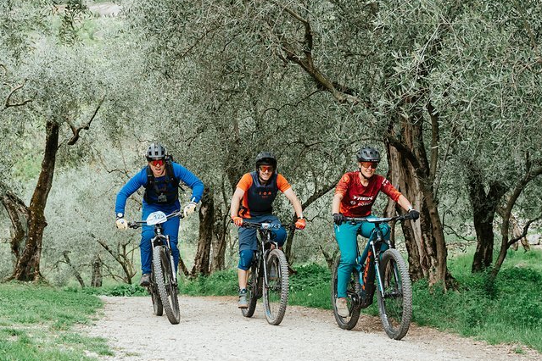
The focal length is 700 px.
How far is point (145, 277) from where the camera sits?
35.0 feet

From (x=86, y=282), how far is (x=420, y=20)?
47.2 metres

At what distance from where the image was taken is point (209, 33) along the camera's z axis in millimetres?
12983

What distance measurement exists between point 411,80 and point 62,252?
34719 millimetres

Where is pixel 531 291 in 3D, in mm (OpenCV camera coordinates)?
(4893, 2078, 12814)

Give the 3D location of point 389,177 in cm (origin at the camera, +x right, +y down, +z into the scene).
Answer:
(241, -6, 1402)

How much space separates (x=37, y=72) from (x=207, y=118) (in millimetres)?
7460

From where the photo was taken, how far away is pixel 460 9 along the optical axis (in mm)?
9498

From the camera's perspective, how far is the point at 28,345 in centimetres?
700

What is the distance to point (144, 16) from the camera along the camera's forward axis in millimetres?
13158

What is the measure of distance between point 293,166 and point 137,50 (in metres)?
5.02

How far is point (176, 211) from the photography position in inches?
428

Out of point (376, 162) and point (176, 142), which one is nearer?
point (376, 162)

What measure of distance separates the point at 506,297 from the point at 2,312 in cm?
799

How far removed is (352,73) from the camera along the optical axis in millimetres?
13789

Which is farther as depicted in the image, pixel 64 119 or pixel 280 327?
pixel 64 119

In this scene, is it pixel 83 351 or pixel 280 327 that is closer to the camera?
pixel 83 351

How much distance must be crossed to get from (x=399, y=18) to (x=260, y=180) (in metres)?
3.13

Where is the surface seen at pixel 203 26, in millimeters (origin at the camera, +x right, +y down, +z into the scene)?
(-1179, -2728, 12573)

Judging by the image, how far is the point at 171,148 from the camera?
21.0m

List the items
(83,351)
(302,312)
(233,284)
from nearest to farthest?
(83,351), (302,312), (233,284)

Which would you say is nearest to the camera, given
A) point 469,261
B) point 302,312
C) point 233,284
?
point 302,312

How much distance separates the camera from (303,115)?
1746 cm
